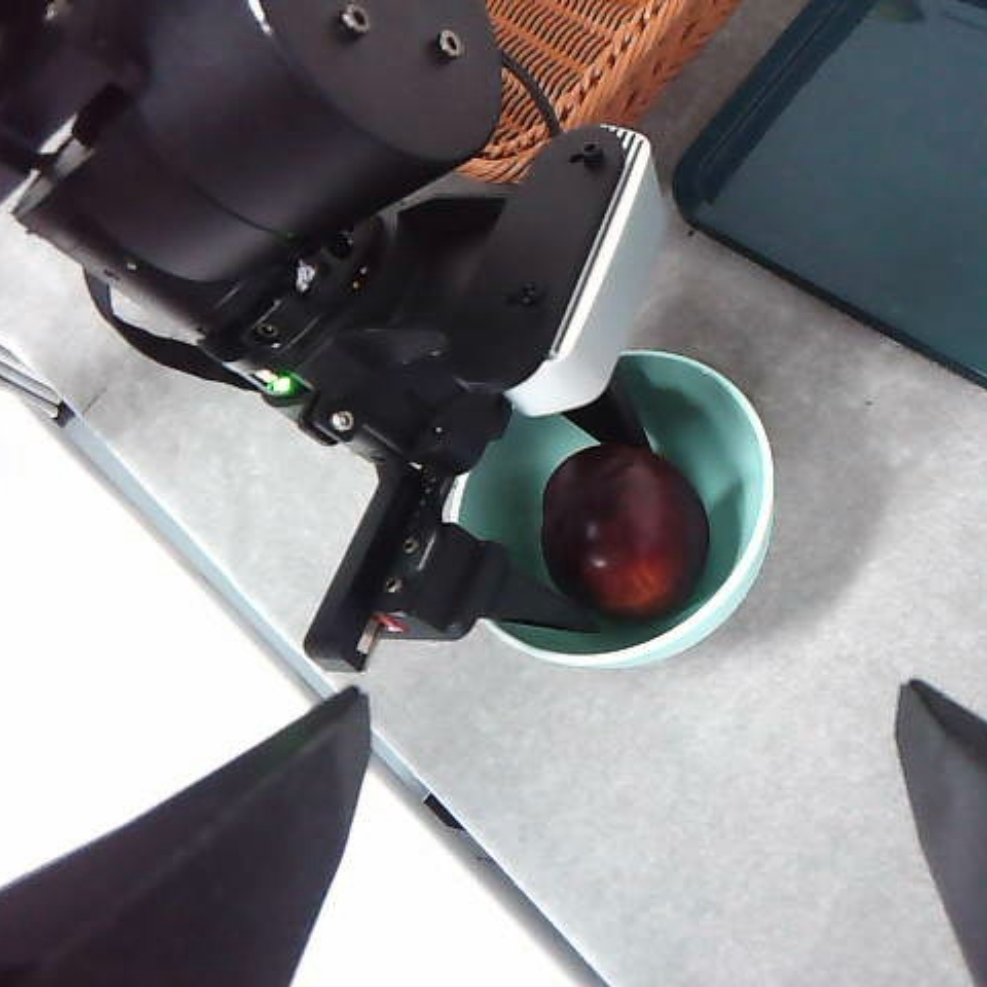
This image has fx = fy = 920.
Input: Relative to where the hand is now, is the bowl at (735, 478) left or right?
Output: Confirmed: right.
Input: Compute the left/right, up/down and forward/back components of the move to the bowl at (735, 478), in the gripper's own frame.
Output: Go 38 millimetres to the right, 49 millimetres down and 221 millimetres forward.
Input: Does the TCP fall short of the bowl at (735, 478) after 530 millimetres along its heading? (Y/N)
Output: N
